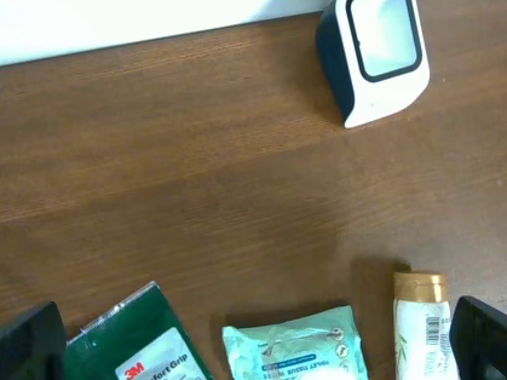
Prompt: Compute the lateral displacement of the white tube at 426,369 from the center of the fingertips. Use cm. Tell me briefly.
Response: Around 15.2 cm right.

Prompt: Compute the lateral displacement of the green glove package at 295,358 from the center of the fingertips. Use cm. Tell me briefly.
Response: Around 3.1 cm right.

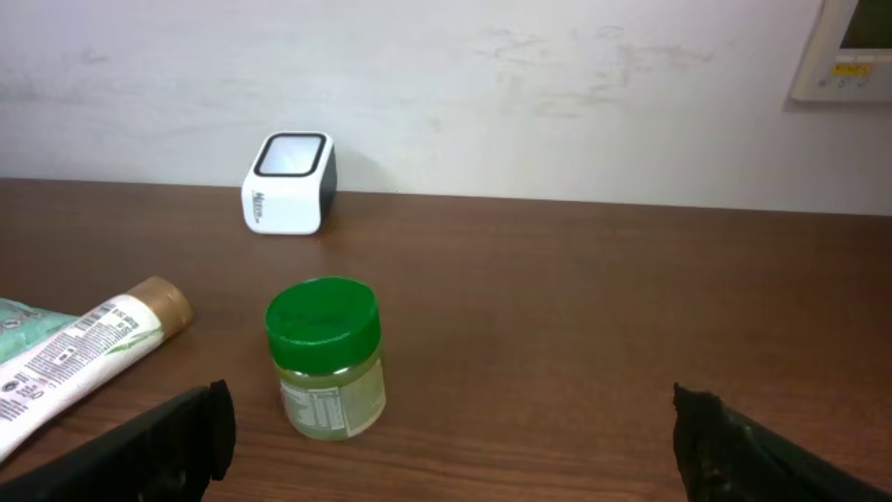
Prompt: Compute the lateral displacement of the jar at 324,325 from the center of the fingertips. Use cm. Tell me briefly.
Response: Around 6.7 cm left.

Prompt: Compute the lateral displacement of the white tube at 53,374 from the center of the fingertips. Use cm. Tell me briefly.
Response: Around 25.2 cm left.

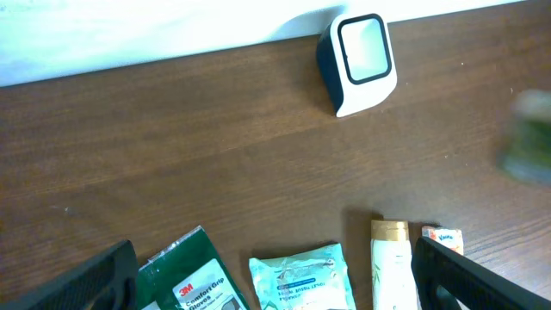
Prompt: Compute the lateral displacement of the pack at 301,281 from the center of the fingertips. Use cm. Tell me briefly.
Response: Around 3.1 cm right.

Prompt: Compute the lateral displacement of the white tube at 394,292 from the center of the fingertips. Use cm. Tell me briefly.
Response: Around 15.2 cm right.

